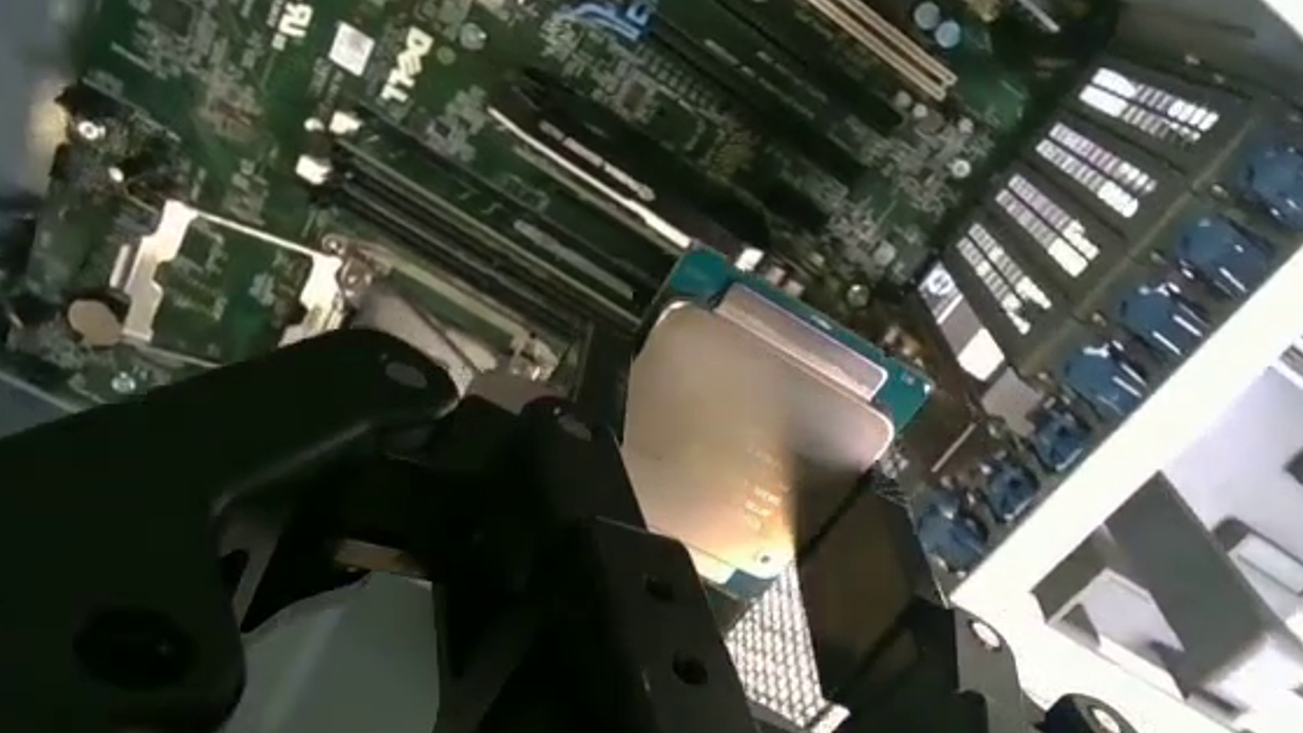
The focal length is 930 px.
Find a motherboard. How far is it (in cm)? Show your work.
Location: (470, 129)
Endpoints: (57, 158), (1000, 158)
Span in pixels = 1000 − 57 = 943 px
Actual span ≈ 33.9 cm
Distance from the camera = focal length × actual span ÷ span in pixels = 930 × 33.9 ÷ 943 = 33.4 cm
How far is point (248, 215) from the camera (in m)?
0.34
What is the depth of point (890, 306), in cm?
35.6
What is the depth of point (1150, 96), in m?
0.27
